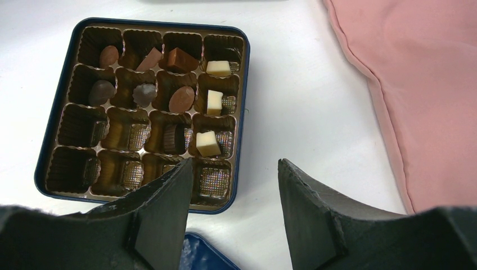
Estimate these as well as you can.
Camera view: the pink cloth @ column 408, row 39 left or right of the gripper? Right.
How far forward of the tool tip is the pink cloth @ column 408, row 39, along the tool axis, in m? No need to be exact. 0.18m.
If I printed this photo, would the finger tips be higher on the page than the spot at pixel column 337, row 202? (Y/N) Y.
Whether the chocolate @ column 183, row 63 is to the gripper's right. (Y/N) N.
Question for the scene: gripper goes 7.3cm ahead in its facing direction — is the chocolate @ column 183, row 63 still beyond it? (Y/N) Y.
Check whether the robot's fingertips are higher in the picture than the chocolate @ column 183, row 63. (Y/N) N.
